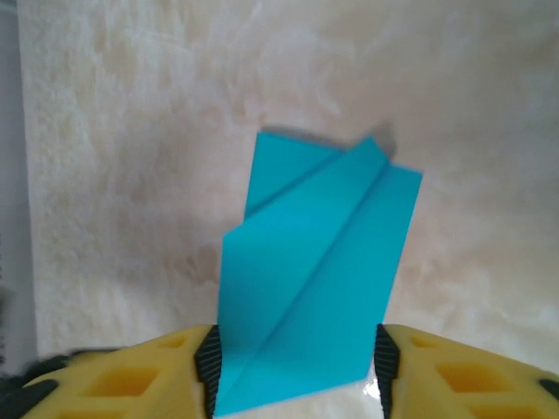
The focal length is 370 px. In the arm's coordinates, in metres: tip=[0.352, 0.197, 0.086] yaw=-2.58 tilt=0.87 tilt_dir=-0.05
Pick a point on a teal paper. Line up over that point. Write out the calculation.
Teal paper: at (311, 258)
Spot straight below the gripper: (424, 291)
Error right in the image ≈ -0.054 m
Error up in the image ≈ 0.009 m
Image right, in the arm's axes = (cos(yaw), sin(yaw)) = (cos(-2.58), sin(-2.58)) = (-0.846, -0.533)
Image up, in the arm's axes = (-sin(yaw), cos(yaw)) = (0.533, -0.846)
Move = error right * image right + error up * image up = -0.054 * (-0.846, -0.533) + 0.009 * (0.533, -0.846) = (0.050, 0.021) m
Target = tip + move = (0.352, 0.197) + (0.050, 0.021) = (0.402, 0.218) m
Length of the move = sqrt(0.050^2 + 0.021^2) = 0.054 m
Lined up before moving (within 0.02 m)? 0.054 >= 0.02, so no
